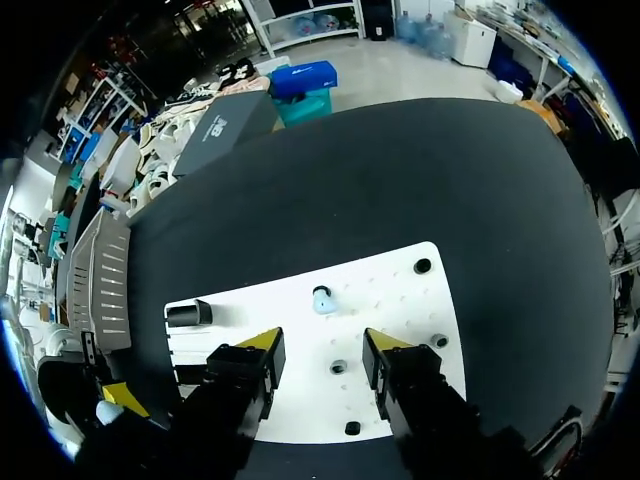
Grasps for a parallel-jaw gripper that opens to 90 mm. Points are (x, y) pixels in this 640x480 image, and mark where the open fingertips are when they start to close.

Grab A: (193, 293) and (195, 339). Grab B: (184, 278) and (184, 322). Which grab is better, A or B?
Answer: A

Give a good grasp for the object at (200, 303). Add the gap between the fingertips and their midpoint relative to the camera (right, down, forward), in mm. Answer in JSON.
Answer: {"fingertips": [[195, 295], [200, 336]], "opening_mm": 43, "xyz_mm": [-126, 65, 176]}

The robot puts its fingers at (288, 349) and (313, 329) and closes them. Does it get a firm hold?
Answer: No

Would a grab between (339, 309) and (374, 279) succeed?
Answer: No

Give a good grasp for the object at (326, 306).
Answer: [[310, 317], [345, 289]]

